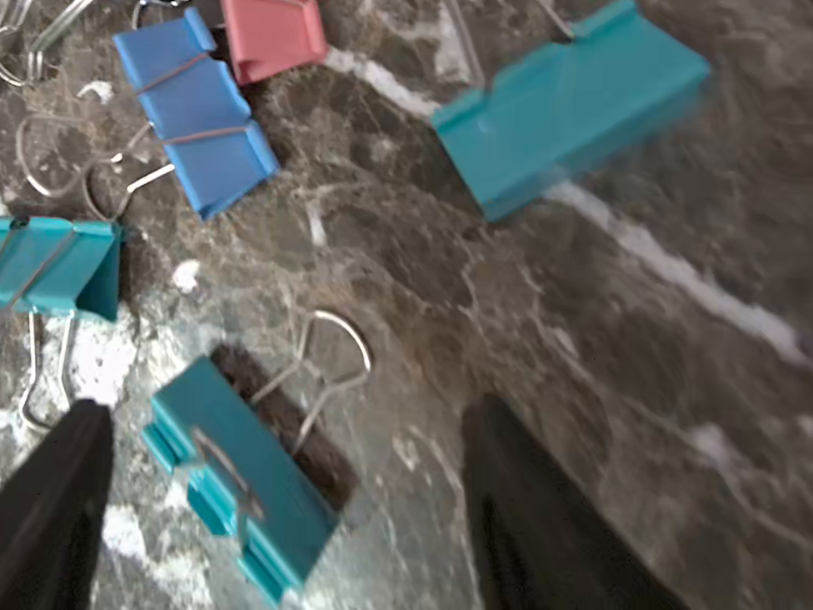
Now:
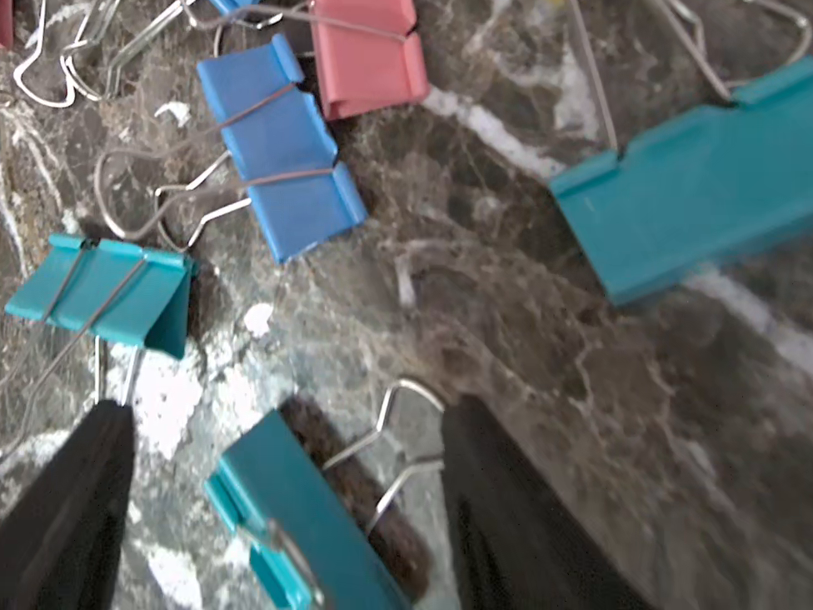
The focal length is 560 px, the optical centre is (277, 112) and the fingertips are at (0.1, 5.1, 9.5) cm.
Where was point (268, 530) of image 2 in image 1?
[203, 462]
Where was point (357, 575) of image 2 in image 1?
[287, 491]
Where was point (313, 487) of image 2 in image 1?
[244, 420]
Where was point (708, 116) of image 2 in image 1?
[553, 51]
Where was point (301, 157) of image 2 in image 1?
[216, 116]
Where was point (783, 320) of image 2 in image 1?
[621, 217]
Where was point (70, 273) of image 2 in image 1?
[0, 252]
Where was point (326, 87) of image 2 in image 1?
[234, 50]
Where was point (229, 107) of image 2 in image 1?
[146, 74]
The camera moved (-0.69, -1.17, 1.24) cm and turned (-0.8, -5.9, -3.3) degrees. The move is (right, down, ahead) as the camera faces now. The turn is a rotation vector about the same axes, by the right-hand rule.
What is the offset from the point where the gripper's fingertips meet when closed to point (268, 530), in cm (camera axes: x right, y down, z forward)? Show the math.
Same point in image 1: (203, 462)
Lens distortion: small
With the camera's turn undone = (203, 462) rotated by (0.8, 5.9, 3.3) degrees = (242, 445)
Shift in y = 445 - 530 = -85 px
Pixels from centre = 445 - 112 = 333 px
Depth = (focal length * move down - pixels from centre * move ahead) / shift = (560 * (-1.17) - 333 * 1.24) / (-85) = (-655.2 - 412.92) / (-85) = -1068.12 / (-85) = 12.6 cm
Right of the camera ≈ -0.2 cm
Down from the camera ≈ 8.8 cm
From the fingertips = (right, down, depth) - fingertips = (-0.2, 8.8, 12.6) - (0.1, 5.1, 9.5) = (-0.3, 3.7, 3.1) cm
If I closed now, would that point be between the fingertips? no
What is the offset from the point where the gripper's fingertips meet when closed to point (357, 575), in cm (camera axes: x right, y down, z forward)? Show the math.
Same point in image 1: (287, 491)
Lens distortion: small
With the camera's turn undone = (287, 491) rotated by (0.8, 5.9, 3.3) degrees = (323, 483)
Shift in y = 483 - 575 = -92 px
Pixels from centre = 483 - 112 = 371 px
Depth = (focal length * move down - pixels from centre * move ahead) / shift = (560 * (-1.17) - 371 * 1.24) / (-92) = (-655.2 - 460.04) / (-92) = -1115.24 / (-92) = 12.1 cm
Right of the camera ≈ 1.8 cm
Down from the camera ≈ 9.3 cm
From the fingertips = (right, down, depth) - fingertips = (1.8, 9.3, 12.1) - (0.1, 5.1, 9.5) = (1.7, 4.2, 2.6) cm
If I closed now, would that point be between the fingertips? no
